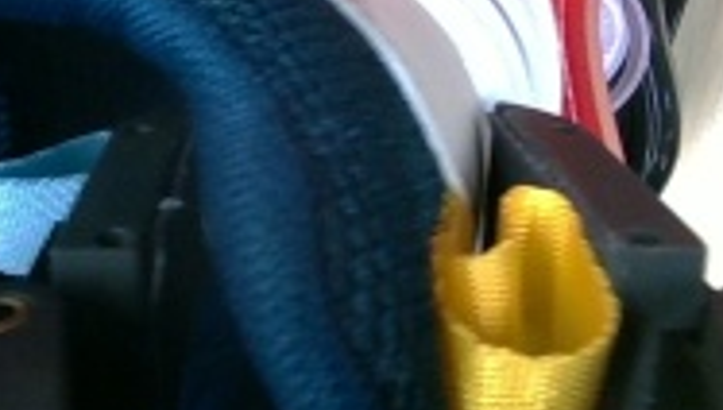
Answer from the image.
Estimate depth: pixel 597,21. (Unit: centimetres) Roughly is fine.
16

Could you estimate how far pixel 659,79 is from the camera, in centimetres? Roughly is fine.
35

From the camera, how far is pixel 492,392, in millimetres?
77

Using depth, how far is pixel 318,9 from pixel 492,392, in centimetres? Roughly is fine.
4

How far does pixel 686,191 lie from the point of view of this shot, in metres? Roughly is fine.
0.45

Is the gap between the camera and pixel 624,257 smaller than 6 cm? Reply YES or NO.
NO

